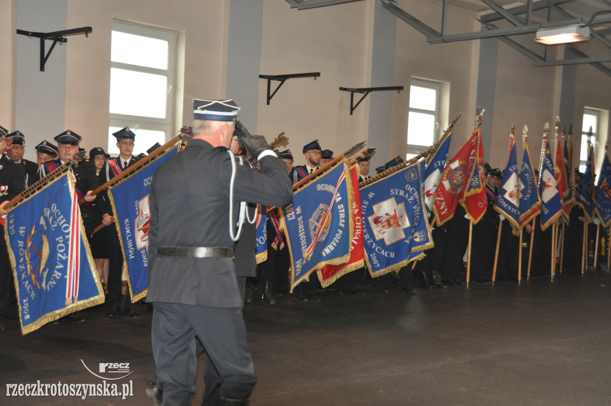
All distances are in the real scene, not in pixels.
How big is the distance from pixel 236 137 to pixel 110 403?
4.99 ft

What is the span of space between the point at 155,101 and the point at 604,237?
8632 mm

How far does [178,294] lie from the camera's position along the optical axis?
242 centimetres

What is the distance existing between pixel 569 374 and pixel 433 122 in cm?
682

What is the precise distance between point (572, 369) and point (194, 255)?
299cm

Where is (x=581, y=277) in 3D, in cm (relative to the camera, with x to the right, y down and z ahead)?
(410, 111, 944)

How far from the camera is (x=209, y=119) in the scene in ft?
8.28

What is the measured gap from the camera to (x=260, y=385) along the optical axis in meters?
3.67

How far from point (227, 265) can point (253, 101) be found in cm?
575

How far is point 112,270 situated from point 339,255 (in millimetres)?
1975

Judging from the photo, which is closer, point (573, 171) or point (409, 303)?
point (409, 303)

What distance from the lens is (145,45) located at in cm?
745

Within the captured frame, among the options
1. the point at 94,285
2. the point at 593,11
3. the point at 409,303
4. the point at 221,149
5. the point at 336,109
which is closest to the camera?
the point at 221,149

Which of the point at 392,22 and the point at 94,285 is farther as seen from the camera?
the point at 392,22

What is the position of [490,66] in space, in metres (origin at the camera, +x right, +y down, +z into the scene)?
(3.18, -2.34, 10.91)

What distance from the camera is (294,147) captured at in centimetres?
852

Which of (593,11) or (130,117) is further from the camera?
(593,11)

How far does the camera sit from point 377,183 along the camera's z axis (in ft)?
22.1

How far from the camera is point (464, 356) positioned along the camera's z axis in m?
4.48

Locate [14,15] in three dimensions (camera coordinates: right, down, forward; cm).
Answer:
(-278, -179, 607)

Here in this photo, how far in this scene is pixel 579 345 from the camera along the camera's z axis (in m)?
4.96

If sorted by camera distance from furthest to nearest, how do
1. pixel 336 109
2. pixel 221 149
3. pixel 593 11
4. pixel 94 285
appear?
pixel 593 11, pixel 336 109, pixel 94 285, pixel 221 149

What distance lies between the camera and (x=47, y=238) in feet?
14.0
